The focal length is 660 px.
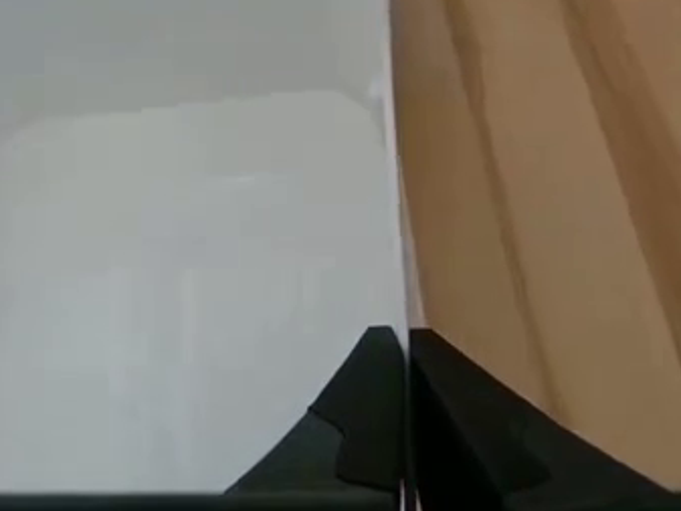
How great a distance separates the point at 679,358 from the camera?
0.228 meters

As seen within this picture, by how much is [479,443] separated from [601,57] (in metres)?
0.257

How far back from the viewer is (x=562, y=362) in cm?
23.7

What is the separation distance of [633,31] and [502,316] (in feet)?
0.463

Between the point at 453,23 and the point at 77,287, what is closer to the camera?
the point at 77,287

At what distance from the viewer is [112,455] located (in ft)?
0.678

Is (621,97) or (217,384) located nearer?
(217,384)

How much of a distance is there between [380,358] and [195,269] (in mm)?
133

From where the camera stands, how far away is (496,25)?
0.984 ft

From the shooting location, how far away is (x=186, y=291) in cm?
21.4

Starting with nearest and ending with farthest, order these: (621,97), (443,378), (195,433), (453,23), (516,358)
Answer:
(443,378)
(195,433)
(516,358)
(621,97)
(453,23)

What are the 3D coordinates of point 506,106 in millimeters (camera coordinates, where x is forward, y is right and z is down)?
(283, 72, -65)

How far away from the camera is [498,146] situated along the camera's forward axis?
0.276m

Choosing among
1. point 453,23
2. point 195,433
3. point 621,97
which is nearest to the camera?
point 195,433

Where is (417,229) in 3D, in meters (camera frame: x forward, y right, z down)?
(0.271, 0.032, -0.011)

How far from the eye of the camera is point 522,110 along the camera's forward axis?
280mm

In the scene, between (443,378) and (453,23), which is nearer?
(443,378)

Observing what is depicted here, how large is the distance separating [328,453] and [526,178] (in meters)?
0.222

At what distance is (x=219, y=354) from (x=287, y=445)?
5.74 inches

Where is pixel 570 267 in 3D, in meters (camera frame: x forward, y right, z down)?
(0.250, 0.088, 0.005)

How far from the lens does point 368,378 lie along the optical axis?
0.085 metres

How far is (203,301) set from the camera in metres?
0.213

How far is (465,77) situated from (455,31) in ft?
0.089
